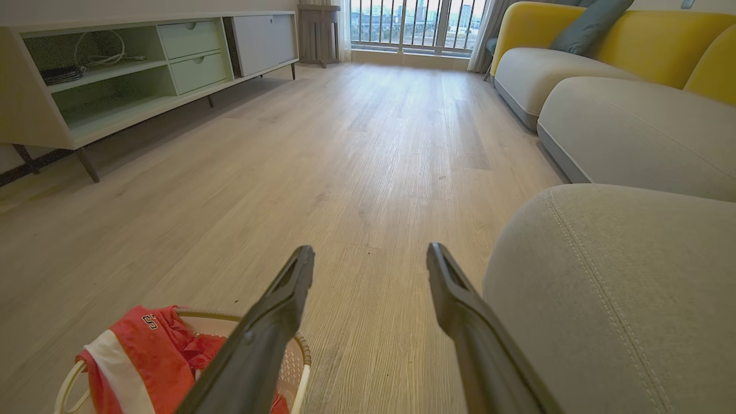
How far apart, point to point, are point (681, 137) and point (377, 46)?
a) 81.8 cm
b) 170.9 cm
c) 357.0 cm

c)

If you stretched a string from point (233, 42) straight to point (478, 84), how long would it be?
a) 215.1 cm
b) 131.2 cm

a)

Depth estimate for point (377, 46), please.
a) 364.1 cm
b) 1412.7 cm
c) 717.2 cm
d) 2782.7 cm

a)

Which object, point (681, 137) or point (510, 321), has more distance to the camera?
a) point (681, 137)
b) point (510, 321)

a)

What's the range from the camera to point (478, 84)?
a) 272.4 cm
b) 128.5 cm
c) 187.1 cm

a)

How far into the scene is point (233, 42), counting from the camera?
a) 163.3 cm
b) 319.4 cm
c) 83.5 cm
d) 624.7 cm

a)

